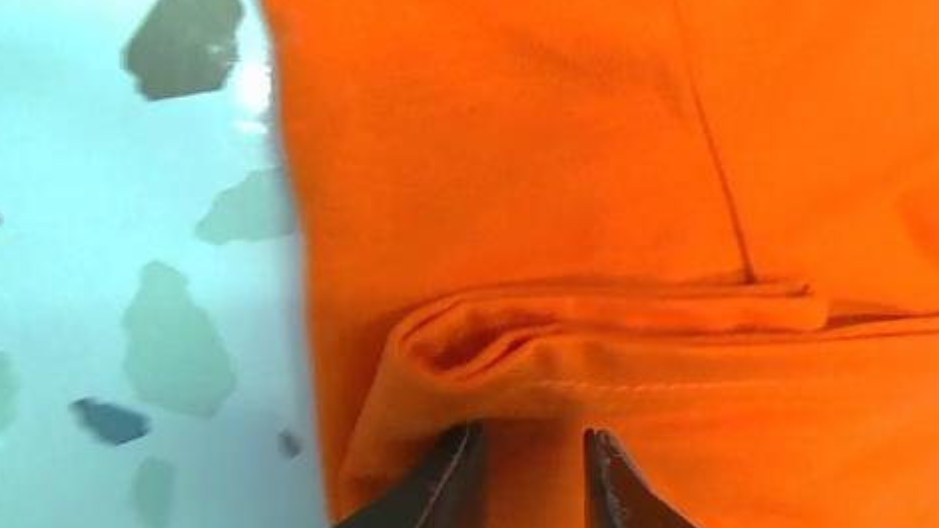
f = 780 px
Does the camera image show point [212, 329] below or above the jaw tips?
Above
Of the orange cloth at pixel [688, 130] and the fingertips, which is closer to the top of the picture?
The orange cloth at pixel [688, 130]
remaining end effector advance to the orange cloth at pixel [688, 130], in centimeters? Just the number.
5.3
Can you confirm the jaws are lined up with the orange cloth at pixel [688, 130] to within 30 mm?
No
